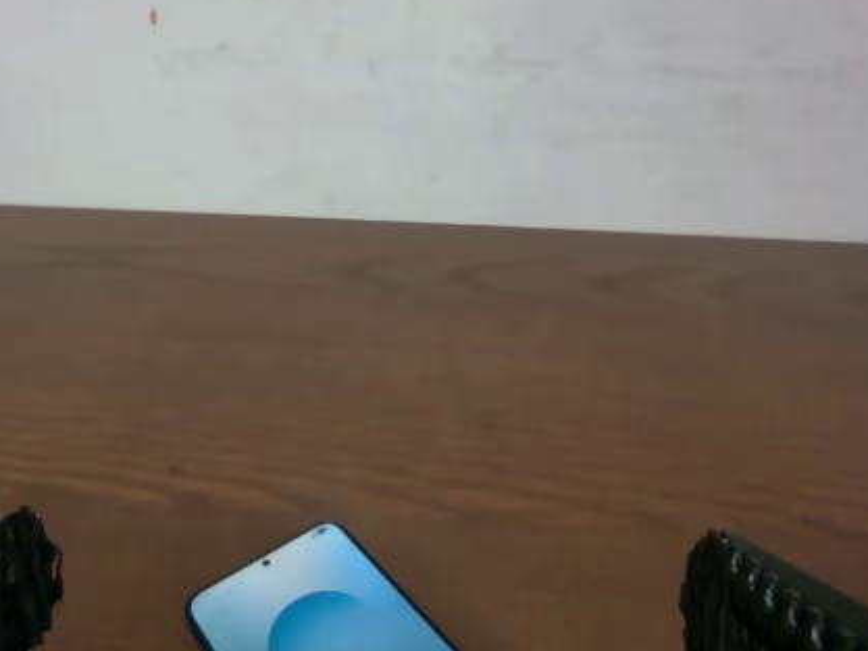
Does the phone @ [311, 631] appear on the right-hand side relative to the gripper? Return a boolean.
False
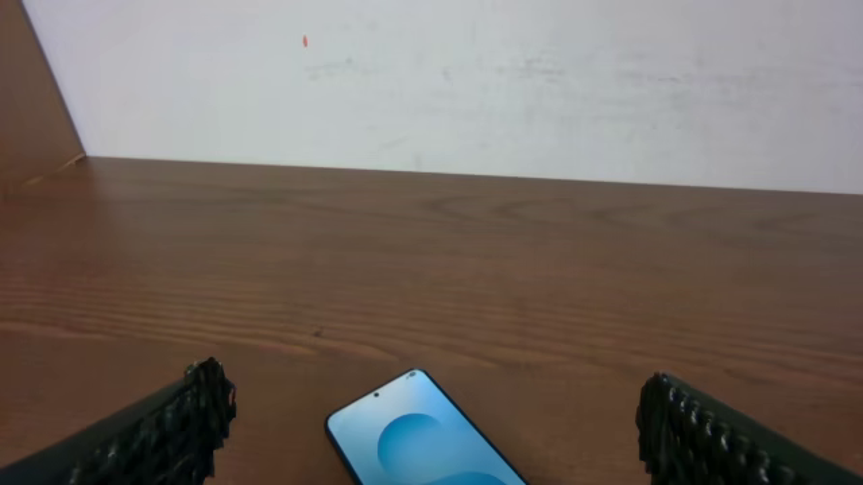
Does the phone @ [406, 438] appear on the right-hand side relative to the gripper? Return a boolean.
False
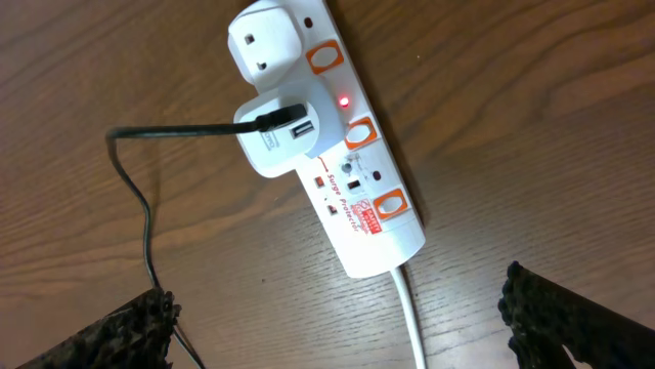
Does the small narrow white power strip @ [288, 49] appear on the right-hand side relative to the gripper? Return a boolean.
False
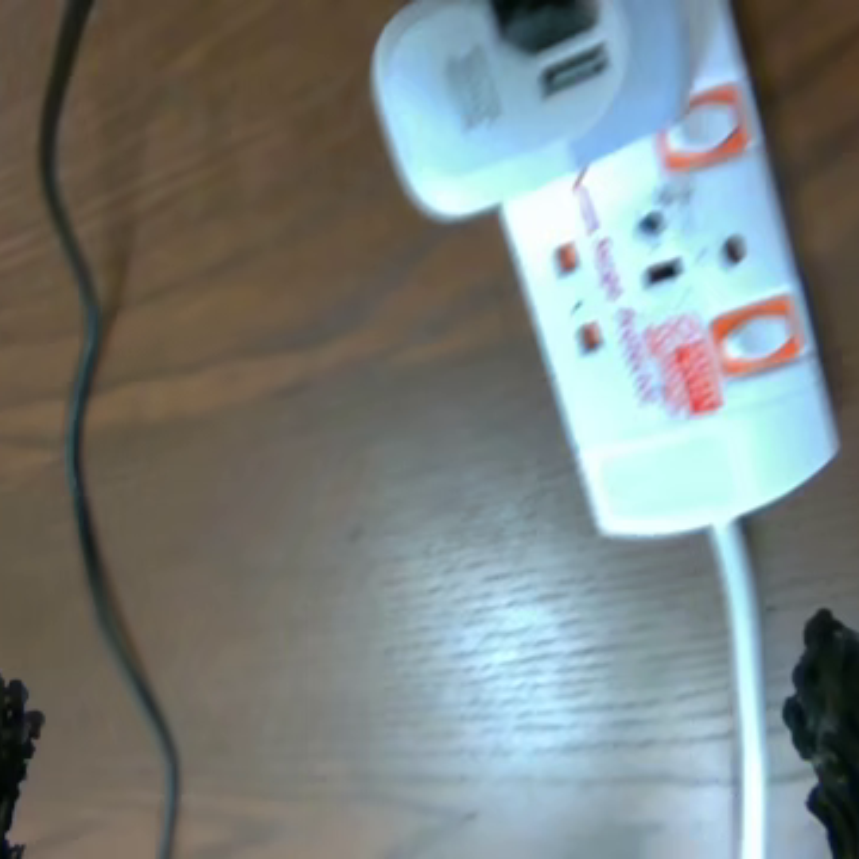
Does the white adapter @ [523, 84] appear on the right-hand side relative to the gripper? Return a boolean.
True
